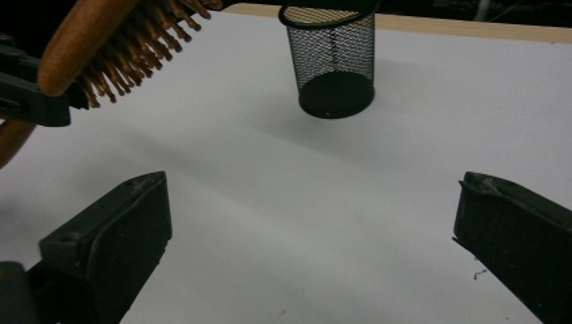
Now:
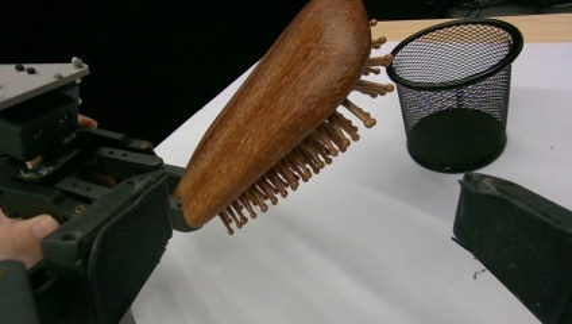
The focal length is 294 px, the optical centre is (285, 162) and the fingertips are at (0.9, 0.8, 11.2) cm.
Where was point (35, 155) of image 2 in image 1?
out of view
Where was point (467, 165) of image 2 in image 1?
[344, 111]
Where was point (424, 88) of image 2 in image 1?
[306, 27]
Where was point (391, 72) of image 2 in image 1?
[283, 15]
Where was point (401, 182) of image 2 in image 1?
[290, 126]
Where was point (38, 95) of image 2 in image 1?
out of view
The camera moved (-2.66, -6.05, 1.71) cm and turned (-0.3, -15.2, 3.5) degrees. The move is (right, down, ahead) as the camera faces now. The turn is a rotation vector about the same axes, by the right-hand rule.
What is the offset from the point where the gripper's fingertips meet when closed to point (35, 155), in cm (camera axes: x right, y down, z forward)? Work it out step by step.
Same point in image 1: out of view, so can't triangulate
Depth ≈ 17.9 cm
Right of the camera ≈ -15.4 cm
Down from the camera ≈ -0.4 cm
From the fingertips = (right, down, depth) - fingertips = (-15.4, -0.4, 17.9) - (0.9, 0.8, 11.2) = (-16.3, -1.2, 6.7) cm
Between the fingers? no
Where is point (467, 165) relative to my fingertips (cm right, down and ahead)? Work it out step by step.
Same point in image 1: (344, 111)
Lens distortion: small
Corrected for the turn = (344, 111) rotated by (0.3, 15.2, -3.5) degrees = (428, 98)
Shift in y = 98 - 165 = -67 px
Pixels from centre = 98 - 162 = -64 px
Depth = (focal length · move down - pixels from centre · move ahead) / shift = (294 · (-6.05) - (-64) · 1.71) / (-67) = (-1778.7 - (-109.44)) / (-67) = -1669.26 / (-67) = 24.9 cm
Right of the camera ≈ 15.6 cm
Down from the camera ≈ 0.3 cm
From the fingertips = (right, down, depth) - fingertips = (15.6, 0.3, 24.9) - (0.9, 0.8, 11.2) = (14.7, -0.5, 13.7) cm
Between the fingers? no
